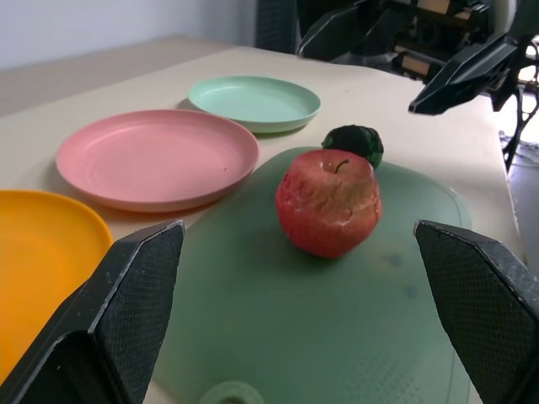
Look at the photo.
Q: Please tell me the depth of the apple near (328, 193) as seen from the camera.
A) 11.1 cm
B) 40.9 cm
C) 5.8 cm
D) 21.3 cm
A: D)
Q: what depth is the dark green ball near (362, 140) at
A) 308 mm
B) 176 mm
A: A)
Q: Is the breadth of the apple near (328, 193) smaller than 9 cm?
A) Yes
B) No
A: A)
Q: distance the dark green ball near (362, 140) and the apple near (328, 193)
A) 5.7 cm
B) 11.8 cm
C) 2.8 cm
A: B)
